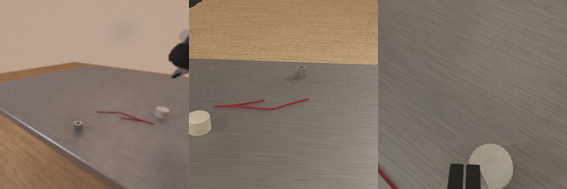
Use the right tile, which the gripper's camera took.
Input: Can you measure the surface at column 409, row 48 to the cap @ column 493, row 165 (meters)? Round it.
Output: about 0.21 meters
Input: the depth at the cap @ column 493, row 165 (meters)? Round it.
Output: about 0.21 meters
Input: the camera and the surface at column 408, row 58 less than 0.2 meters apart? Yes or no?
Output: no
Input: Which is more close to camera, the surface at column 556, row 187 or the surface at column 492, row 18?
Output: the surface at column 556, row 187
Input: Of the two, the surface at column 487, row 115 and the surface at column 489, row 17, which one is farther back?
Output: the surface at column 489, row 17
Input: Please tell me the depth of the surface at column 409, row 48 as seen from the camera. (in meters) Round it.
Output: about 0.32 meters
